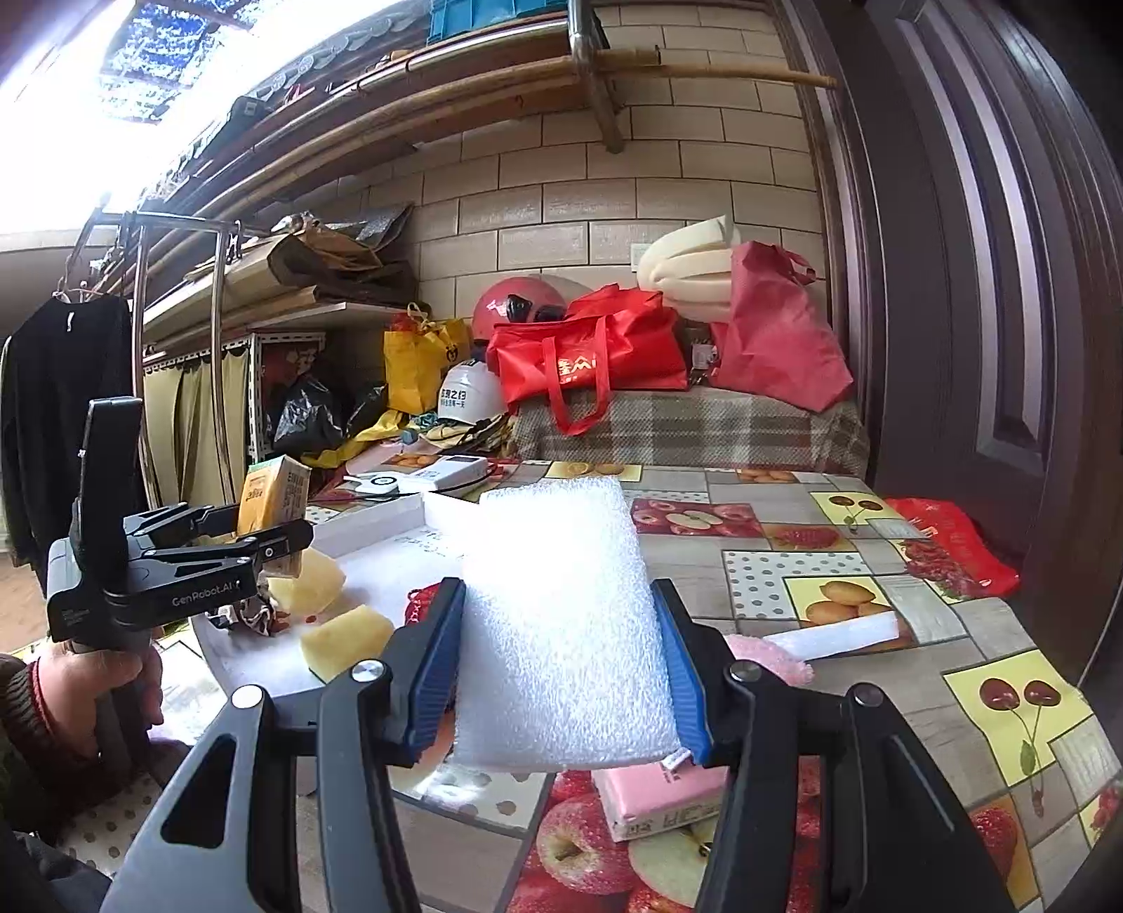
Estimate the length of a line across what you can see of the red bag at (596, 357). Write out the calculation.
Real span ≈ 37.7 cm
Opposite edges: (503, 392), (673, 330)
Apparent span = √((673 - 503)² + (392 - 330)²) = 181 px
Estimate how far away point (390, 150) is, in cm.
107.4
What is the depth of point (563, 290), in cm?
102.1
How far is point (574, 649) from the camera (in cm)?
9.9
